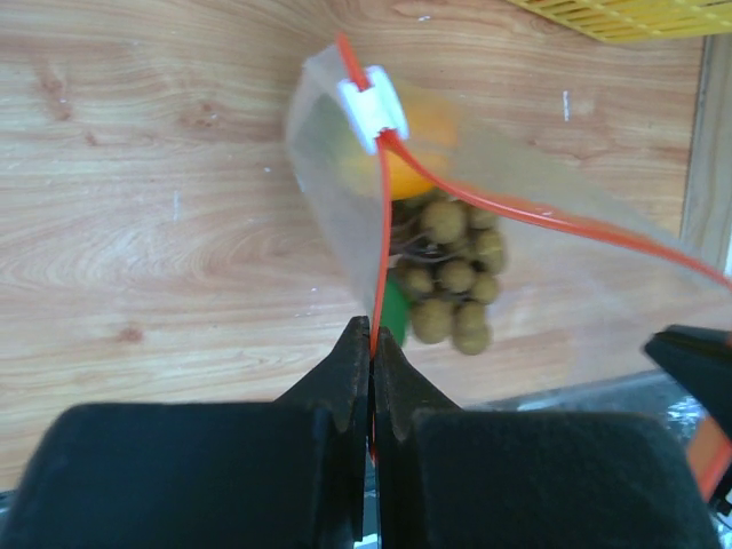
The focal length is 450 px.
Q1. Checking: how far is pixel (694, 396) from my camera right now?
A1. 15.8 centimetres.

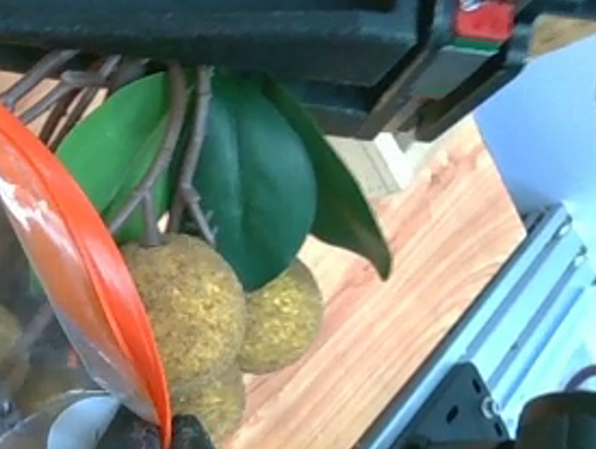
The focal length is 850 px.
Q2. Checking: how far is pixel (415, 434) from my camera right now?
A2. 51.4 centimetres.

